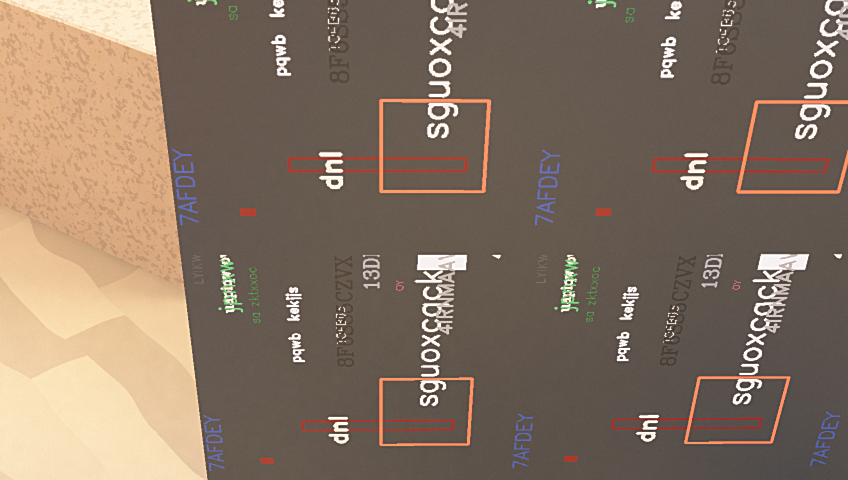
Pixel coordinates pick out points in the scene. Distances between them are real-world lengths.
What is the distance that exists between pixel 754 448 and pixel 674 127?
0.270ft

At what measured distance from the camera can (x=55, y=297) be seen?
410 mm

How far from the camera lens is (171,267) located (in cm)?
41.2

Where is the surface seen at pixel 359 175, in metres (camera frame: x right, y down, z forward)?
(-0.011, -0.011, 0.214)

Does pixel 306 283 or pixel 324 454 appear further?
pixel 324 454

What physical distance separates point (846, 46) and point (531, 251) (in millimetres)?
64

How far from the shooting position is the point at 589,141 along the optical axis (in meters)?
0.211

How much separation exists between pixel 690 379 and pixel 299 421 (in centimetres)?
7.8

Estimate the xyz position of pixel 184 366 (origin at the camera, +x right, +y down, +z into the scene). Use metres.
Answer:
(-0.074, 0.039, 0.385)

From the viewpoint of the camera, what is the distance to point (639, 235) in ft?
0.734

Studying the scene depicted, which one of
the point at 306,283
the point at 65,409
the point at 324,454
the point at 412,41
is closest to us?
the point at 412,41

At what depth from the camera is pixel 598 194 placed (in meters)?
0.218

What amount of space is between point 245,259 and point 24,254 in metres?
0.229

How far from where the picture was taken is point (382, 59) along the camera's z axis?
0.201 m

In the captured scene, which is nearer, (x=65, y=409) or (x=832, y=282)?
(x=832, y=282)

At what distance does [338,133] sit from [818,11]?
0.080m

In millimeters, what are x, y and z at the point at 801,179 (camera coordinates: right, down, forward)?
(66, -11, 217)

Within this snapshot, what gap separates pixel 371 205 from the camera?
218 millimetres

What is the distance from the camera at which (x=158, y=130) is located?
37.9cm

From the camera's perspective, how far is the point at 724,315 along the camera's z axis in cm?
23.6

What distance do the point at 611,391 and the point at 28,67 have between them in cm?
24.0

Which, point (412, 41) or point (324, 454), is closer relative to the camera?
point (412, 41)

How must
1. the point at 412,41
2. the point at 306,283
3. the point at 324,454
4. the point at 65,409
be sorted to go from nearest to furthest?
the point at 412,41, the point at 306,283, the point at 324,454, the point at 65,409
